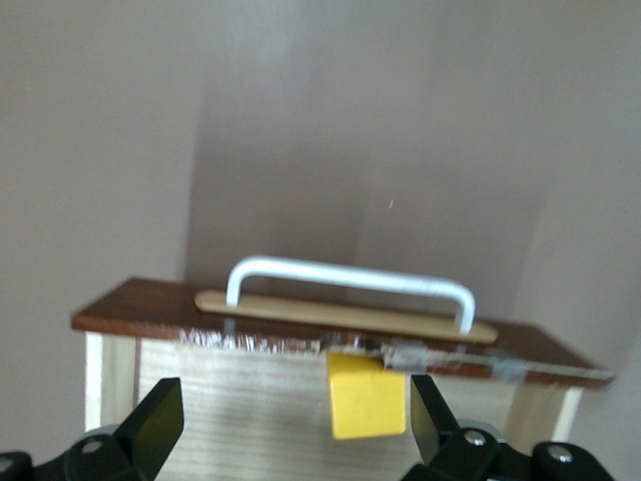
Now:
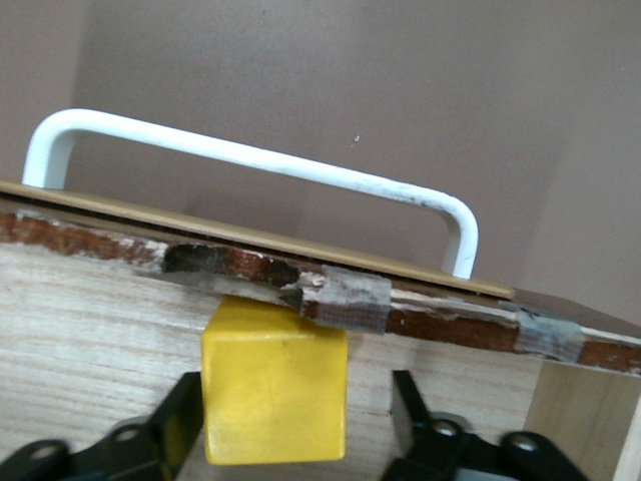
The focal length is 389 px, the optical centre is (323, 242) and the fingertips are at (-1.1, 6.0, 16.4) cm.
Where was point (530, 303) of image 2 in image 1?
[505, 344]
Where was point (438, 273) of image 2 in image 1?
[450, 329]
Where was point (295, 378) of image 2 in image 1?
[378, 395]
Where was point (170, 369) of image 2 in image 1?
[303, 388]
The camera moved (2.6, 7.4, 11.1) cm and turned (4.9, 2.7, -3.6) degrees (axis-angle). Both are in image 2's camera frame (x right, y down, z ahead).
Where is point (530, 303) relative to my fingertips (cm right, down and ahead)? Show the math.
Match in image 1: (505, 344)
Lens distortion: small
With the camera's turn undone = (505, 344) rotated by (-4.9, -2.7, 3.6) degrees = (480, 389)
Shift in y = 389 - 303 = 86 px
Pixels from centre = 389 - 242 = 147 px
Depth = (focal length * move down - pixels from centre * move ahead) / shift = (389 * 7.4 - 147 * 11.1) / 86 = (2878.6 - 1631.7) / 86 = 1246.9 / 86 = 14.5 cm
Right of the camera = (x - centre x) * depth / focal length = (530 - 323) * 14.5 / 389 = 7.7 cm
Down from the camera = (y - centre y) * depth / focal length = (303 - 242) * 14.5 / 389 = 2.3 cm
From the fingertips = (right, down, depth) - fingertips = (7.7, 2.3, 14.5) - (-1.1, 6.0, 16.4) = (8.8, -3.7, -1.9) cm
Between the fingers? no
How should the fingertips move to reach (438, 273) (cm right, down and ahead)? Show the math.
Match in image 1: (450, 329)
Lens distortion: small
With the camera's turn undone = (450, 329) rotated by (-4.9, -2.7, 3.6) degrees = (426, 371)
Shift in y = 371 - 273 = 98 px
Pixels from centre = 371 - 242 = 129 px
Depth = (focal length * move down - pixels from centre * move ahead) / shift = (389 * 7.4 - 129 * 11.1) / 98 = (2878.6 - 1431.9) / 98 = 1446.7 / 98 = 14.8 cm
Right of the camera = (x - centre x) * depth / focal length = (438 - 323) * 14.8 / 389 = 4.4 cm
Down from the camera = (y - centre y) * depth / focal length = (273 - 242) * 14.8 / 389 = 1.2 cm
From the fingertips = (right, down, depth) - fingertips = (4.4, 1.2, 14.8) - (-1.1, 6.0, 16.4) = (5.5, -4.8, -1.6) cm
Between the fingers? no
